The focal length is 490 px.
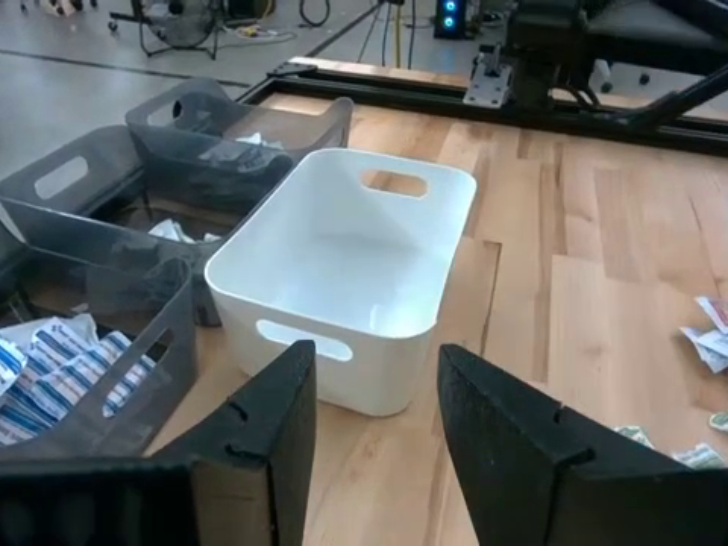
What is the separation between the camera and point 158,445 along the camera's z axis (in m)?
0.283

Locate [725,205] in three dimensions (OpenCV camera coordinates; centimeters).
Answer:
(37.6, -7.0, 52.9)

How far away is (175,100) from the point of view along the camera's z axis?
0.523 metres

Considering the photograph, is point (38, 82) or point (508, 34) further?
point (38, 82)

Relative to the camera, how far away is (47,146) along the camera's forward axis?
2.442m

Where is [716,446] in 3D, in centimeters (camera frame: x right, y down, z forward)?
(21.1, 10.4, 30.2)

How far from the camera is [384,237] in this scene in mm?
437

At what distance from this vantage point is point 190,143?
42.7 cm

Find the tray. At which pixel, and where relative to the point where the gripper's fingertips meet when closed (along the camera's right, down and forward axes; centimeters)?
(349, 273), offset (-1.7, -1.9, 30.0)

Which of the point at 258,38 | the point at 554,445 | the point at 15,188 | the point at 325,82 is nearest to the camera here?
the point at 554,445

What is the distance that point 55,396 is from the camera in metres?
0.277

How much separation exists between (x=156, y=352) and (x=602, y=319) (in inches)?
12.78

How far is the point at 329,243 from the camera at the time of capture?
437 millimetres

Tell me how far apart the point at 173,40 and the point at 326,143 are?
148.83 inches

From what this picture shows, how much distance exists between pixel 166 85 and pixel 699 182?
128.30 inches

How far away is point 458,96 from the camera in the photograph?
0.716 metres

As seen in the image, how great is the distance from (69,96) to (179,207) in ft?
10.328

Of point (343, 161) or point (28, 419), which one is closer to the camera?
point (28, 419)
